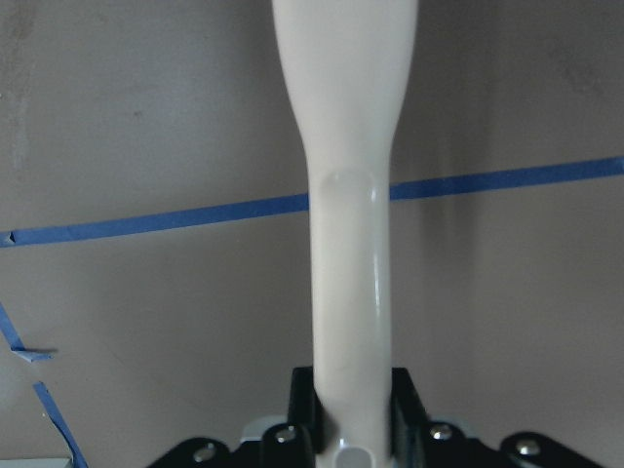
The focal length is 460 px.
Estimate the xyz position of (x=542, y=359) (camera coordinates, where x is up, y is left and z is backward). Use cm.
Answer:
(-7.6, -13.7, -28.1)

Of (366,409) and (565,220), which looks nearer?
(366,409)

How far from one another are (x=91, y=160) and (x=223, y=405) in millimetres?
179

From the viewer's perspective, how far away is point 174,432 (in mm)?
328

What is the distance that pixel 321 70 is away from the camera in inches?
5.28

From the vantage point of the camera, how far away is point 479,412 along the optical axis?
299 millimetres

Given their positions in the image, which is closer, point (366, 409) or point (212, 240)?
point (366, 409)

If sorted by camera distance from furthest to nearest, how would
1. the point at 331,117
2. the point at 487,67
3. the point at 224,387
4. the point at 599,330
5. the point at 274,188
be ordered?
the point at 224,387 > the point at 599,330 > the point at 274,188 > the point at 487,67 > the point at 331,117

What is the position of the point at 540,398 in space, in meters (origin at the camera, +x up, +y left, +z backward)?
(-0.105, -0.143, -0.294)

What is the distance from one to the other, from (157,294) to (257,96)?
5.30 inches

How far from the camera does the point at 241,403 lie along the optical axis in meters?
0.308

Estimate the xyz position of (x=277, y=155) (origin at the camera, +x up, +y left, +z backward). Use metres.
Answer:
(0.040, 0.021, -0.227)

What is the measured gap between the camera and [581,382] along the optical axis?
0.286 meters

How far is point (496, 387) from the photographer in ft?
0.953

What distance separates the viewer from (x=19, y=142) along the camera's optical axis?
233mm

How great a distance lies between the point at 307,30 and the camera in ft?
0.437

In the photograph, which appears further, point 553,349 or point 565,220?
point 553,349

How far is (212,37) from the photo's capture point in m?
0.204

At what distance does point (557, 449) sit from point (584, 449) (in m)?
0.267

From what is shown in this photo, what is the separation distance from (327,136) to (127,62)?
0.421 feet

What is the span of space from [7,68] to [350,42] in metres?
0.180

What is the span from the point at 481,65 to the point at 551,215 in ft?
0.288

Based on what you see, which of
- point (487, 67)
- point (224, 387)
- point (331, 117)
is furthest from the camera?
point (224, 387)
